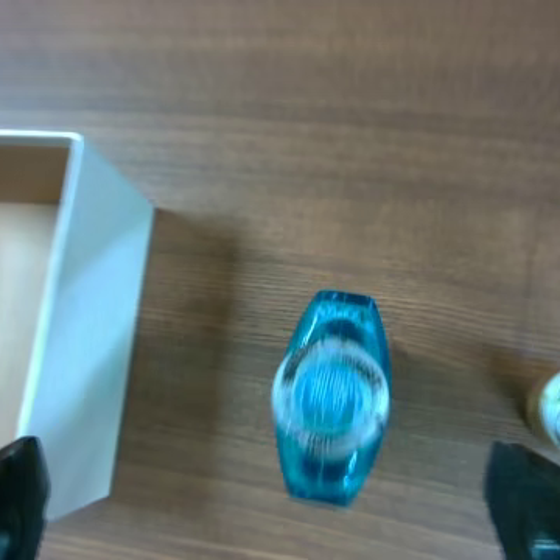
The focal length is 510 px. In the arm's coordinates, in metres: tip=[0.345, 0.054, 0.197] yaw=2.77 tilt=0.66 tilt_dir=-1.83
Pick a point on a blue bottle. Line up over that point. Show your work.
Blue bottle: at (333, 374)
Where the gripper would land: (291, 444)
Offset right in the picture ≈ 0.012 m
Offset up in the picture ≈ 0.019 m
Picture right, in the arm's axes = (cos(yaw), sin(yaw)) = (cos(2.77), sin(2.77)) = (-0.932, 0.363)
Picture up, in the arm's axes = (-sin(yaw), cos(yaw)) = (-0.363, -0.932)
Move = offset right · picture right + offset up · picture up = 0.012 · (-0.932, 0.363) + 0.019 · (-0.363, -0.932) = (-0.018, -0.013) m
Goal = tip + move = (0.345, 0.054) + (-0.018, -0.013) = (0.327, 0.041) m
Distance to move = √((-0.018)² + (-0.013)²) = 0.022 m
Lined up before moving (within 0.02 m)? 0.022 ≥ 0.02, so no
